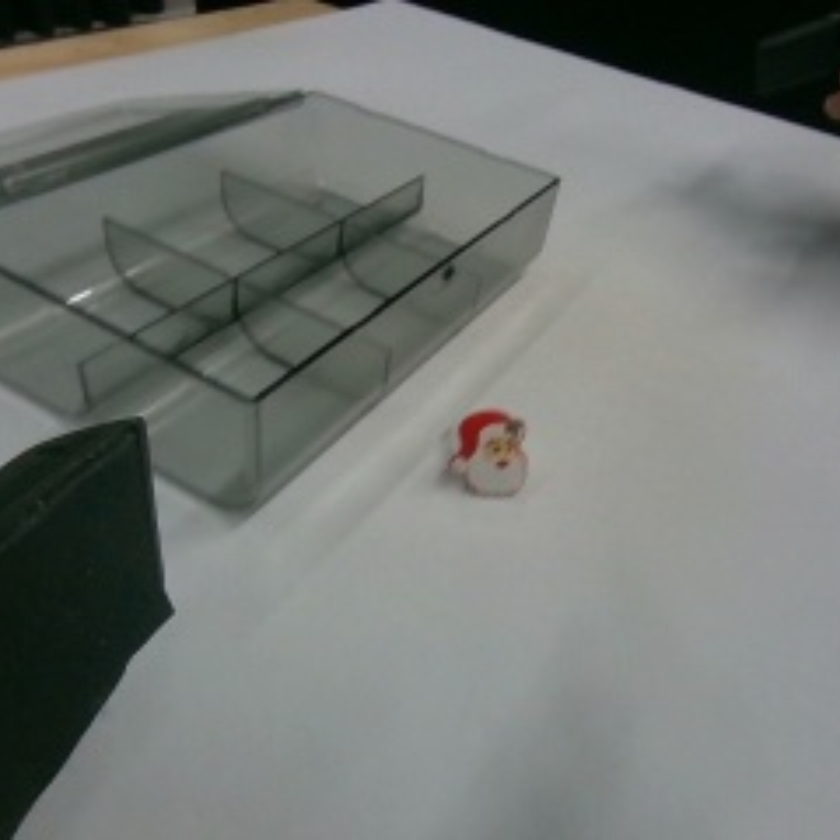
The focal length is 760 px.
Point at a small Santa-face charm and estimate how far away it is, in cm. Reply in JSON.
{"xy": [488, 463], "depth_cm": 22.1}
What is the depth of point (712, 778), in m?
0.172
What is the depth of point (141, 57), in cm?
46.3
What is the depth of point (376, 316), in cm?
21.2
